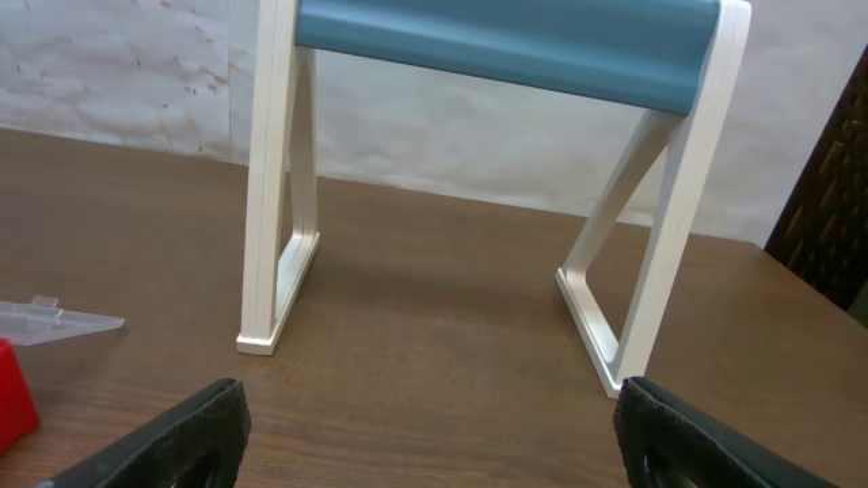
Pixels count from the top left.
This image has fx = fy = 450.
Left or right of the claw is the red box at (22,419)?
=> I'm going with left.
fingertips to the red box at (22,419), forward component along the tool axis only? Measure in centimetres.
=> The red box at (22,419): 8.9 centimetres.
